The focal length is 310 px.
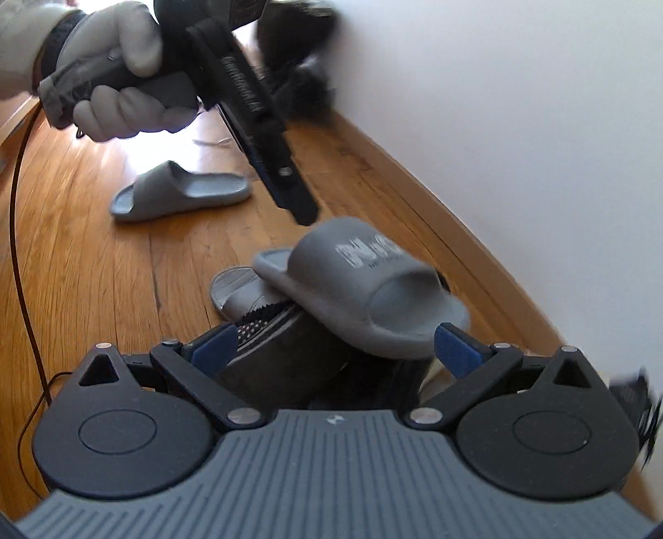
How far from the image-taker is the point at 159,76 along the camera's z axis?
14.0 cm

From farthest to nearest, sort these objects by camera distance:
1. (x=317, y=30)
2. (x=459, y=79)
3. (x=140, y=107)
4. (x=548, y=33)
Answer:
(x=317, y=30) → (x=459, y=79) → (x=548, y=33) → (x=140, y=107)

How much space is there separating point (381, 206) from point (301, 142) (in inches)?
12.66

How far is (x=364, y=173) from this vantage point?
753 mm

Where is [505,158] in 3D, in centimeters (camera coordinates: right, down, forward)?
(28.2, -15.2, 43.6)

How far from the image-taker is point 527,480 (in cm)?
3.3

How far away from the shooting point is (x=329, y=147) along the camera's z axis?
829mm

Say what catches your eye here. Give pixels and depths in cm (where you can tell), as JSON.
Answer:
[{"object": "black cable", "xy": [13, 249]}, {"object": "dark shoe", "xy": [282, 357]}, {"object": "plain grey slide", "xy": [182, 195], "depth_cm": 52.2}]

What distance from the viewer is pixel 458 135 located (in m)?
0.511

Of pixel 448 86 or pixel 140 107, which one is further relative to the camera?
pixel 448 86

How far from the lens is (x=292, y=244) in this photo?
53.8 centimetres

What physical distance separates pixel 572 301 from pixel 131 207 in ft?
2.603

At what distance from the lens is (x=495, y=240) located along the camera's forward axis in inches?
19.17

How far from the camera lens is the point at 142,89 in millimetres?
141

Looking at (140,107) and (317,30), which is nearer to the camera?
(140,107)

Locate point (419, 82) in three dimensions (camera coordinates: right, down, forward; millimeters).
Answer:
(178, -349, 555)

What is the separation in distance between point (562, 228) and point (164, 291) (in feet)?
1.997

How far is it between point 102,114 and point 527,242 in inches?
21.43
